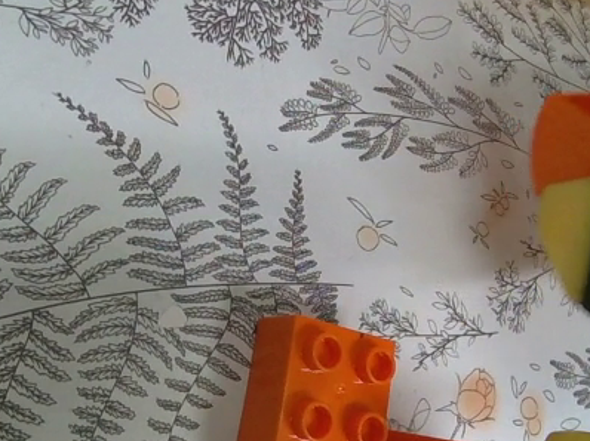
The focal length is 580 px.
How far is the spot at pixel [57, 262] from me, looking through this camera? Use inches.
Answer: Depth: 5.1 in.
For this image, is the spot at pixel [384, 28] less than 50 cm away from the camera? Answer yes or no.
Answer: Yes
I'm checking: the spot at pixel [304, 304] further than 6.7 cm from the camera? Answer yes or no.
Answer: Yes
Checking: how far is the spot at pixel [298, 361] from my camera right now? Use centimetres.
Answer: Approximately 13.7 cm.
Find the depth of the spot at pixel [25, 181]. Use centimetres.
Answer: 12.8 cm or so.
